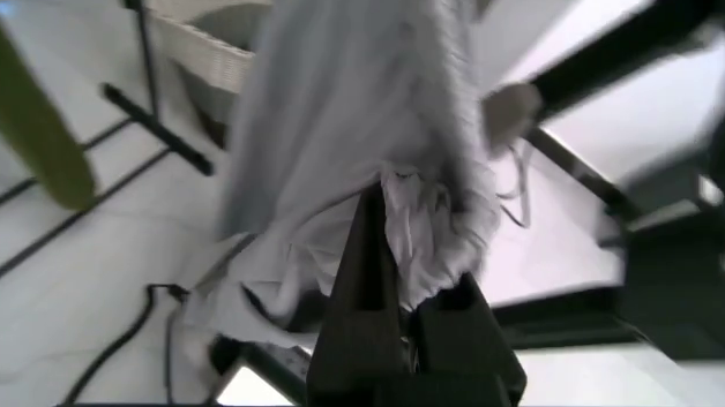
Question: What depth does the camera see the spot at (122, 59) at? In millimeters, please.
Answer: The depth is 1162 millimeters.

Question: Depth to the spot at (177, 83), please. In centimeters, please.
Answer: About 118.6 centimeters.

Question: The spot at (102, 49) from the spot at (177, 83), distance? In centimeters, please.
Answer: Somewhere around 24.6 centimeters.

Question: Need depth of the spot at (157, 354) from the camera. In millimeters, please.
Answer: 864 millimeters from the camera.

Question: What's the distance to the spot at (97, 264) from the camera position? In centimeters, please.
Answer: 90.3 centimeters or so.

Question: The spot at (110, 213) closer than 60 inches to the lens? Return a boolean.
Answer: true

